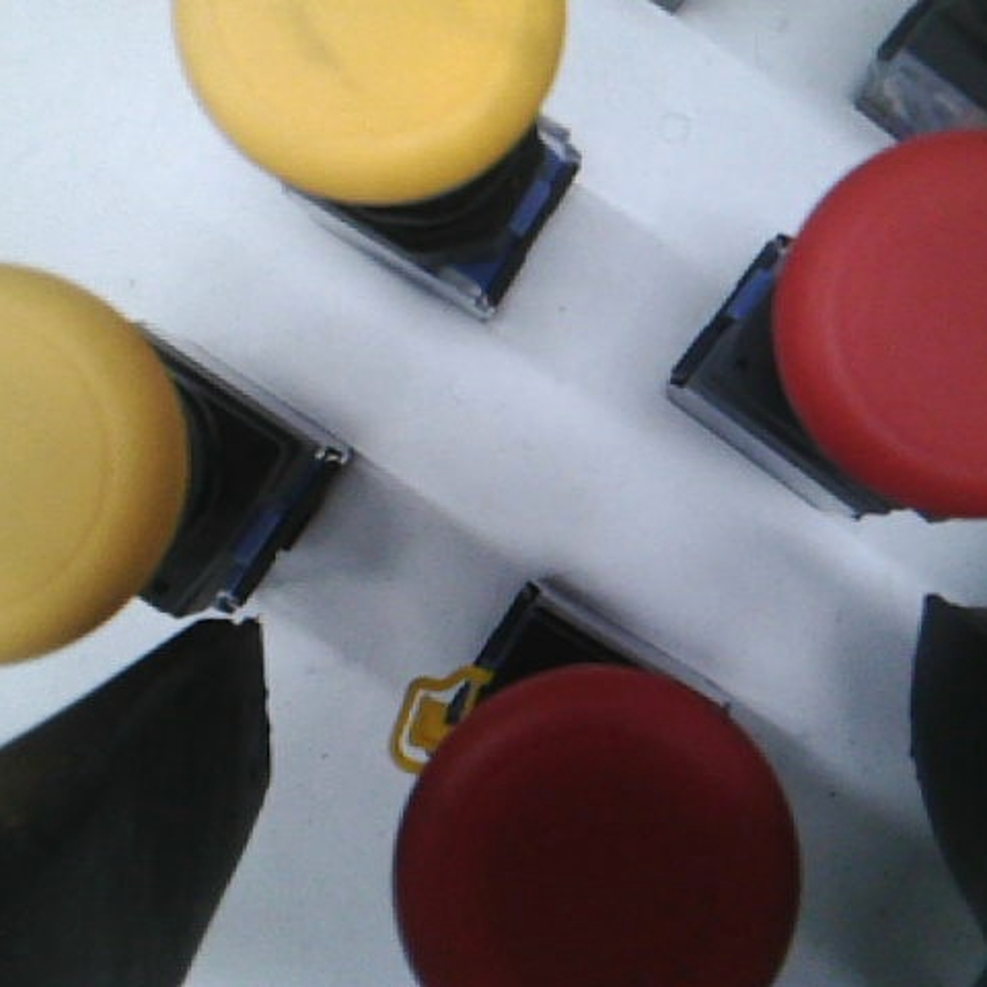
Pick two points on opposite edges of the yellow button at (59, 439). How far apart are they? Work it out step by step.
True span ≈ 3.4 cm
Opposite edges: (59, 280), (59, 646)
Span in the image = 646 − 280 = 366 px
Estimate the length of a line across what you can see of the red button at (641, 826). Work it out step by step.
True span ≈ 3.7 cm
Opposite edges: (401, 826), (792, 826)
Span in the image = 792 − 401 = 391 px
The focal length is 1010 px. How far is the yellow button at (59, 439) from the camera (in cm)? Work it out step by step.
Depth = focal length × true span / span in the image = 1010 × 3.4 / 366 = 9.4 cm
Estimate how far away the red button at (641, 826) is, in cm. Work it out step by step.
Depth = focal length × true span / span in the image = 1010 × 3.7 / 391 = 9.6 cm
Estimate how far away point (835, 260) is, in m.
0.098
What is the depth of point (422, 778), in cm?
9.8
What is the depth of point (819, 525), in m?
0.171
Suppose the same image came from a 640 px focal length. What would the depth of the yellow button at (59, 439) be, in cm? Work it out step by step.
Depth = focal length × true span / span in the image = 640 × 3.4 / 366 = 5.9 cm
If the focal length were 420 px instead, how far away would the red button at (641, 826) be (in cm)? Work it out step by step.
Depth = focal length × true span / span in the image = 420 × 3.7 / 391 = 4.0 cm
